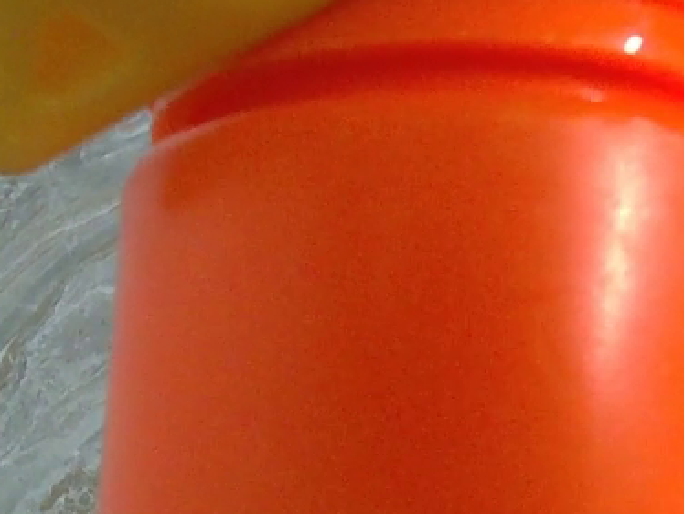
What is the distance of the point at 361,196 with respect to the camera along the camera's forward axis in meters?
0.047

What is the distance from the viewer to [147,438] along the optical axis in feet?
0.177

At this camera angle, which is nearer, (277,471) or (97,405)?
(277,471)

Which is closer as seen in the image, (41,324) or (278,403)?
(278,403)

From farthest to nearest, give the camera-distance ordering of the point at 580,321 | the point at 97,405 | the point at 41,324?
the point at 41,324 > the point at 97,405 > the point at 580,321

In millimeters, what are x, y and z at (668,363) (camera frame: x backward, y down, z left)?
(-45, 7, -22)

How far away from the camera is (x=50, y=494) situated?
32.4cm

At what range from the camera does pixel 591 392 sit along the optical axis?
4.4 cm

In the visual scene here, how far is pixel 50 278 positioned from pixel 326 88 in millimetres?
393

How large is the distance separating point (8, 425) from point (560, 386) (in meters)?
0.359

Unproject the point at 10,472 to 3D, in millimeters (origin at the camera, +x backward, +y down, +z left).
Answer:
(-334, 98, 150)

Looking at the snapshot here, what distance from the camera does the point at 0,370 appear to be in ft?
1.226

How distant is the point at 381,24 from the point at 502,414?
0.027 metres

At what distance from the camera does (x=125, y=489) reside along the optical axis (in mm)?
55

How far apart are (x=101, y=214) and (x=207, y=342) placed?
16.14 inches

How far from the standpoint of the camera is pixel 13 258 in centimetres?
42.6

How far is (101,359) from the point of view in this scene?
368 mm

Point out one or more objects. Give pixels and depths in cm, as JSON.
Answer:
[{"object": "orange pill bottle", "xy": [452, 430], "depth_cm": 4.4}]
